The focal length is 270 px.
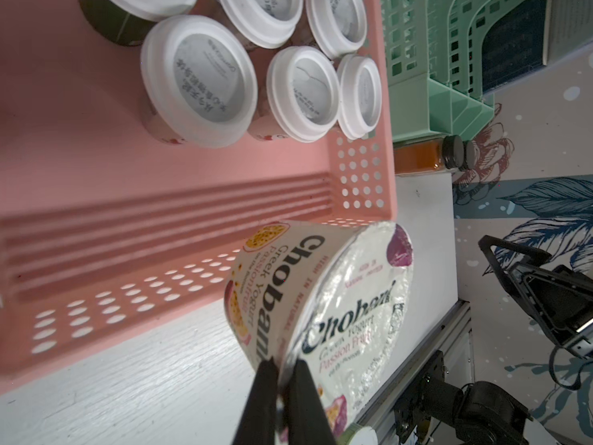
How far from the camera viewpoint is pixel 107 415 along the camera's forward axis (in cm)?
19.5

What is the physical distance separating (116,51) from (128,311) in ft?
0.57

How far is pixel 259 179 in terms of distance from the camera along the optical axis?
0.28 metres

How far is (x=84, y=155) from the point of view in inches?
7.06

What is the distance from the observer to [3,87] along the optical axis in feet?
0.49

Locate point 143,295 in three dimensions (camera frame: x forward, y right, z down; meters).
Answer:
(0.166, -0.096, 0.042)

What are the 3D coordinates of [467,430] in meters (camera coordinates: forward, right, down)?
(0.450, 0.271, 0.309)

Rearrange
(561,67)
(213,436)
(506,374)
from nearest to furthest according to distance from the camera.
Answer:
1. (213,436)
2. (561,67)
3. (506,374)

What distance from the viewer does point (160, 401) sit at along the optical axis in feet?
0.72

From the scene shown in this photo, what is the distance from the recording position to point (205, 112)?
0.534ft

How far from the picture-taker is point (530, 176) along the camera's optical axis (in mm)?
620

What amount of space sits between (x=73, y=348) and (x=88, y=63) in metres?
0.17

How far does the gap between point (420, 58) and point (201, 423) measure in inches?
17.57

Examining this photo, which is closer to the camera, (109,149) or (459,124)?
(109,149)

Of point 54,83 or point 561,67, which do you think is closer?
point 54,83

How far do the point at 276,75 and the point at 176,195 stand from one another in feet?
0.40

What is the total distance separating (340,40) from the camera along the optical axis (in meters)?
0.24

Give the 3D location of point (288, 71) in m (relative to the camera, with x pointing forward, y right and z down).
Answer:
(0.200, -0.007, -0.106)

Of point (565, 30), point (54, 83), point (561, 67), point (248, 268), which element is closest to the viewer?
point (248, 268)

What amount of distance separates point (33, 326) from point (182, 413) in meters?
0.14

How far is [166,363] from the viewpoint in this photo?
0.22 m

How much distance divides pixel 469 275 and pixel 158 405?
2.548 feet

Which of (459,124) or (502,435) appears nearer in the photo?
(502,435)
